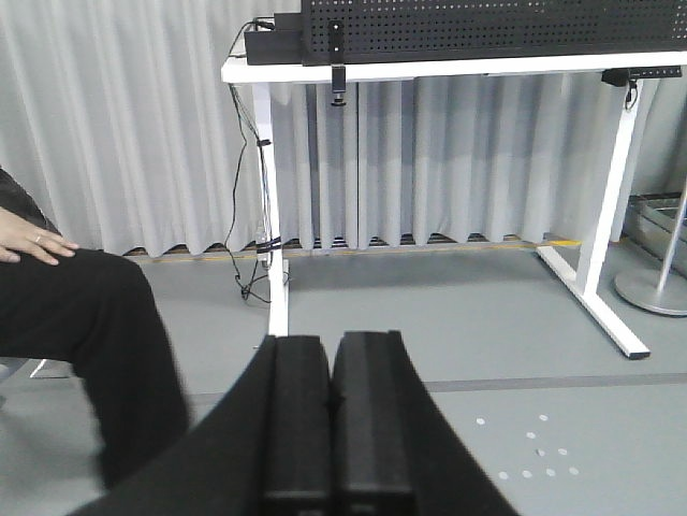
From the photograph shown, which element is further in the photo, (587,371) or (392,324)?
(392,324)

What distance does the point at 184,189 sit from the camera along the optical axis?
79.31 inches

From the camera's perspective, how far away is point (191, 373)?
153.1cm

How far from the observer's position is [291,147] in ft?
6.56

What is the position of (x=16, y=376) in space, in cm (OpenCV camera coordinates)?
(-89.2, 40.1, 151.5)

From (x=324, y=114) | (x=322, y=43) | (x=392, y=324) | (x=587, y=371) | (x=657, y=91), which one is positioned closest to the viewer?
(x=322, y=43)

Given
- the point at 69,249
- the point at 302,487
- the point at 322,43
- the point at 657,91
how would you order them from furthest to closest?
1. the point at 657,91
2. the point at 322,43
3. the point at 69,249
4. the point at 302,487

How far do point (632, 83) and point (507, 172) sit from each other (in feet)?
2.15

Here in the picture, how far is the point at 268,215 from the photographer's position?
5.202 ft

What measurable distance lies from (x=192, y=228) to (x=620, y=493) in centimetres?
160.5

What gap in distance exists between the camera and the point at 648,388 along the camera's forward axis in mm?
1432

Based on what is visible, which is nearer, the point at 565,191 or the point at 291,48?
the point at 291,48

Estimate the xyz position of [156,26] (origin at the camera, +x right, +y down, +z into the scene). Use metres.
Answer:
(-0.582, -0.693, 1.773)

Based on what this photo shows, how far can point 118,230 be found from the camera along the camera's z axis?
210.8cm

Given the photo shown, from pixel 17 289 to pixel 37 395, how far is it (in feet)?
2.37

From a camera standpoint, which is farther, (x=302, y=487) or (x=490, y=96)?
(x=490, y=96)

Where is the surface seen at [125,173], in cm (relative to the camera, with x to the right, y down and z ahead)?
(-79.0, -23.5, 203.8)

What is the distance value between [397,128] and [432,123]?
129mm

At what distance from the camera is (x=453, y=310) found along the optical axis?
5.875 ft

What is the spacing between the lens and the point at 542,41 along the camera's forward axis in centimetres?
120.5

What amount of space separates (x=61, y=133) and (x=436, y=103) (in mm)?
1379

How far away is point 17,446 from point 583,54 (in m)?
1.62

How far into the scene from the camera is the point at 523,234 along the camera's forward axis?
7.228 feet
